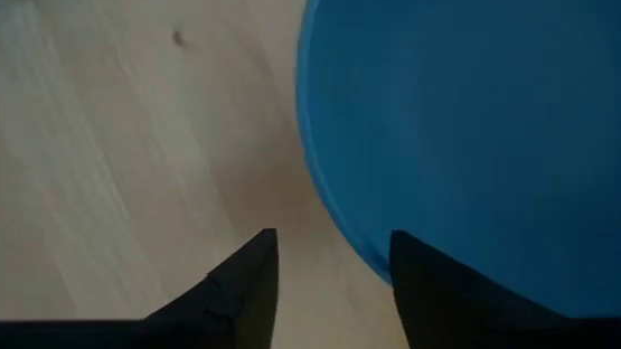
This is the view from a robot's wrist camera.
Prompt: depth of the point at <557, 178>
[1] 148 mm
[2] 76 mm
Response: [1]

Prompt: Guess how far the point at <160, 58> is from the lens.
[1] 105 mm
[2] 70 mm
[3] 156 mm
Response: [3]

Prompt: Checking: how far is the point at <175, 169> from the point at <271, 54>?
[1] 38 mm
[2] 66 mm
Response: [2]

